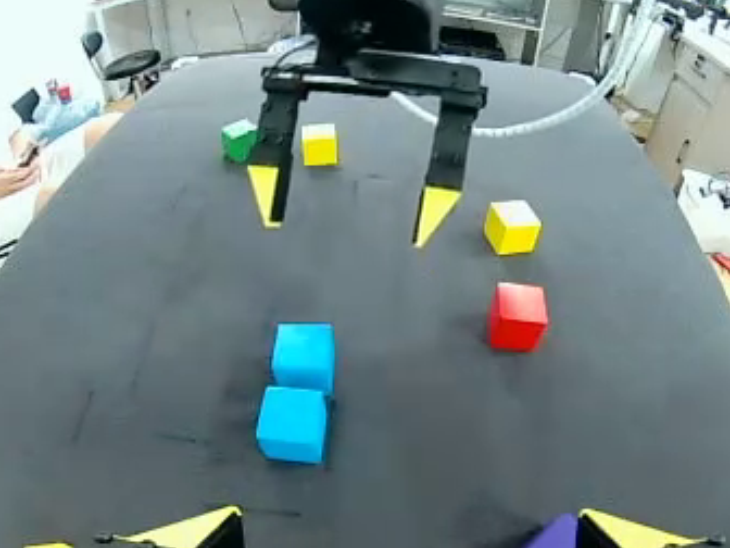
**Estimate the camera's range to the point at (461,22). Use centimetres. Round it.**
250

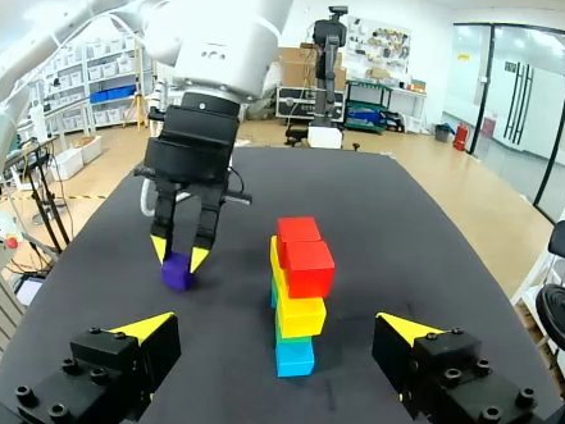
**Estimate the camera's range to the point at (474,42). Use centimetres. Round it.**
291

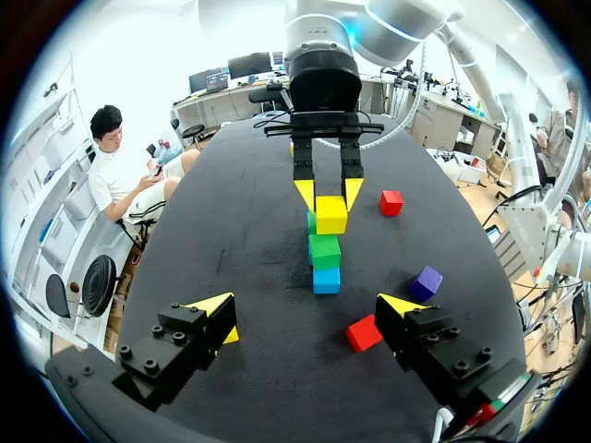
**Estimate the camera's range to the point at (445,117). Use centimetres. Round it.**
130

